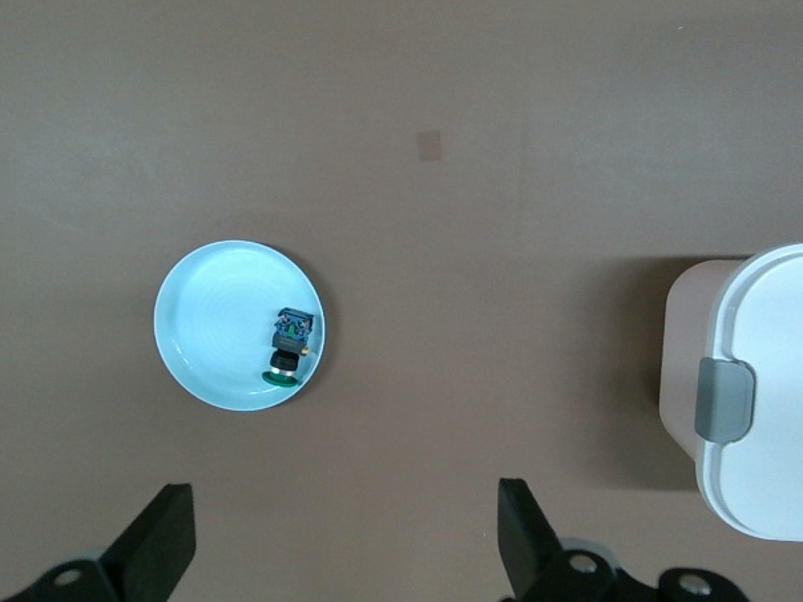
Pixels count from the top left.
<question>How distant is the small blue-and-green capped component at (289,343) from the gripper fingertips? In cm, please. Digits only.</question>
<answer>37.3</answer>
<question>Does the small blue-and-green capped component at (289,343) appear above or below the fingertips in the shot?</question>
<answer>above</answer>
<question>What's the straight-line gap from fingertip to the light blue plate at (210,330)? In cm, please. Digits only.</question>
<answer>43.7</answer>
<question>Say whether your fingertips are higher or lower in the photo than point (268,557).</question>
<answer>higher</answer>
